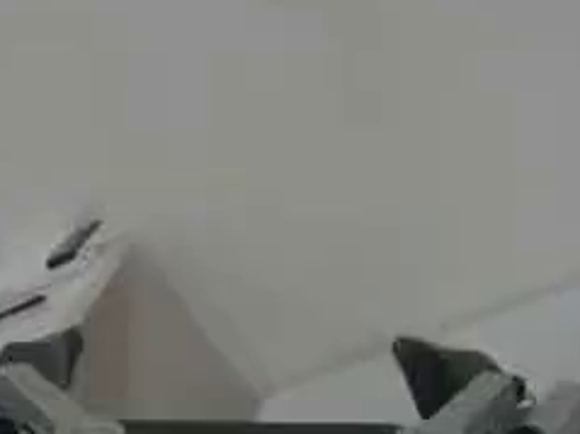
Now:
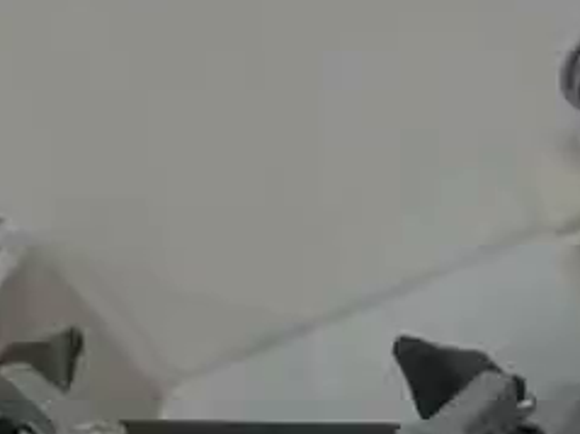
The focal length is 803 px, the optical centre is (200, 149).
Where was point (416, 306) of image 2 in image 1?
[521, 323]
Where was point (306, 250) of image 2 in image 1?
[412, 263]
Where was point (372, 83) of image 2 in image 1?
[486, 94]
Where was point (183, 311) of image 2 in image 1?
[282, 319]
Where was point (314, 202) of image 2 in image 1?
[421, 214]
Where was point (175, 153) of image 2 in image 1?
[280, 161]
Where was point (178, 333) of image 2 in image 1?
[276, 341]
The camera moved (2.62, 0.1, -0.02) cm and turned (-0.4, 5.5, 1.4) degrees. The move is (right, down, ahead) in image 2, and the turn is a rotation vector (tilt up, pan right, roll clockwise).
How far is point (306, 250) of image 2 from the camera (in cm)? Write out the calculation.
Match in image 1: (412, 263)
Lens distortion: small
Without the rotation = (412, 263) rotated by (0.4, -5.5, -1.4) degrees = (334, 251)
Parallax in x = 334 - 306 = 28 px
Pixels from centre = 334 - 200 = 134 px
Depth = (focal length * move right - pixels from centre * move ahead) / parallax = (803 * 2.62 - 134 * (-0.02)) / 28 = (2103.86 - (-2.68)) / 28 = 2106.54 / 28 = 75.2 cm
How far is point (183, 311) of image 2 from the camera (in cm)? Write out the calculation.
Match in image 1: (282, 319)
Lens distortion: small
Without the rotation = (282, 319) rotated by (0.4, -5.5, -1.4) degrees = (209, 311)
Parallax in x = 209 - 183 = 26 px
Pixels from centre = 209 - 200 = 9 px
Depth = (focal length * move right - pixels from centre * move ahead) / parallax = (803 * 2.62 - 9 * (-0.02)) / 26 = (2103.86 - (-0.18)) / 26 = 2104.04 / 26 = 80.9 cm
